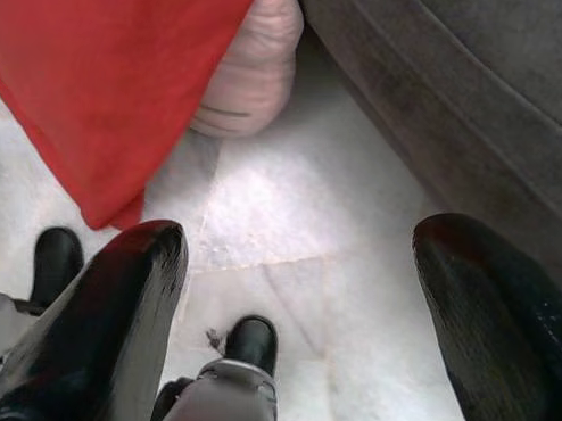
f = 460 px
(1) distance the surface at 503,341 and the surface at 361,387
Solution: 58.9 centimetres.
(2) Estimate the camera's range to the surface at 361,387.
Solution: 61.2 centimetres.
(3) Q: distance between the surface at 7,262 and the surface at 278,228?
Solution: 39.3 centimetres.
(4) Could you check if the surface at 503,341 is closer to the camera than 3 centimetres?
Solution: No.
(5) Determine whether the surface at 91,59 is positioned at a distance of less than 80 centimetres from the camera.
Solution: Yes.
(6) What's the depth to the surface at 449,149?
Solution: 31.6 centimetres.
